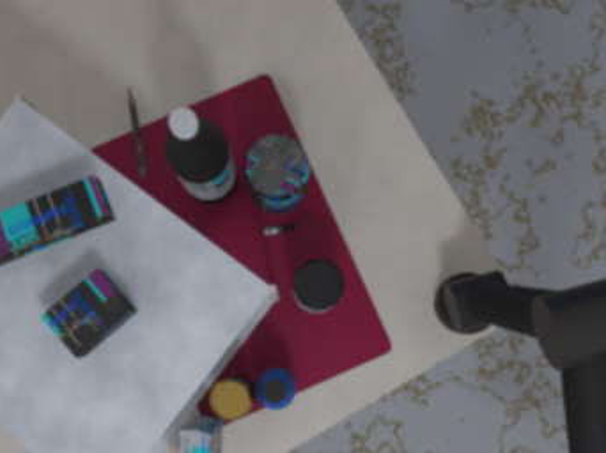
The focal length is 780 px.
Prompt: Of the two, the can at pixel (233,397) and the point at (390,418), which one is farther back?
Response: point at (390,418)

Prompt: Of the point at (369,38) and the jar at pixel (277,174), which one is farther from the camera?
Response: point at (369,38)

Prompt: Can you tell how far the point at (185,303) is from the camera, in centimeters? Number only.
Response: 88.2

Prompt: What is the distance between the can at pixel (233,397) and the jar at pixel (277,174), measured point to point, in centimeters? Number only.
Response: 28.6

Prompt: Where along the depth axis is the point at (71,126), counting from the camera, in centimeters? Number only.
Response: 114.7

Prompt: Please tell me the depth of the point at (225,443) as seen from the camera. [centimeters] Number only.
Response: 108.5

